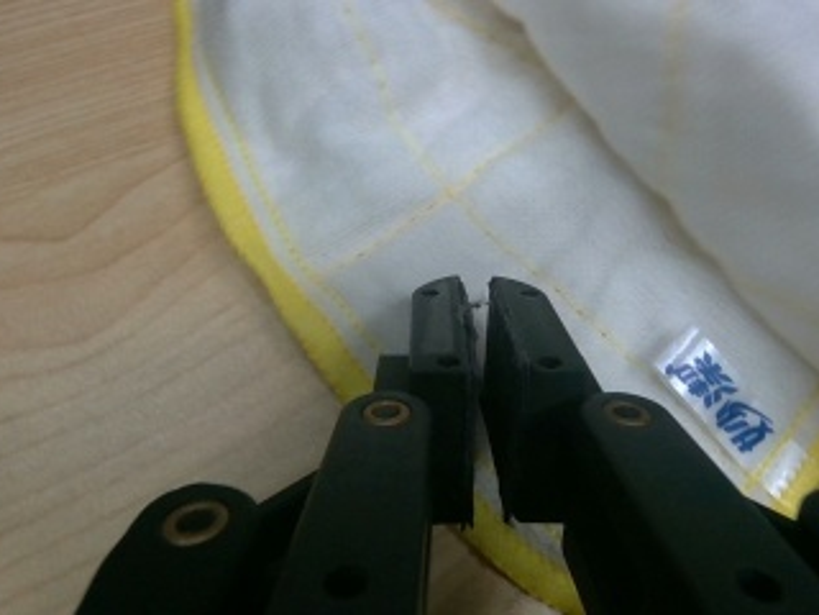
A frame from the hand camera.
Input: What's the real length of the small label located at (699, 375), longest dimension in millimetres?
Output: approximately 24 mm
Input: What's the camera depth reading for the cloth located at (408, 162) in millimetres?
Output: approximately 119 mm
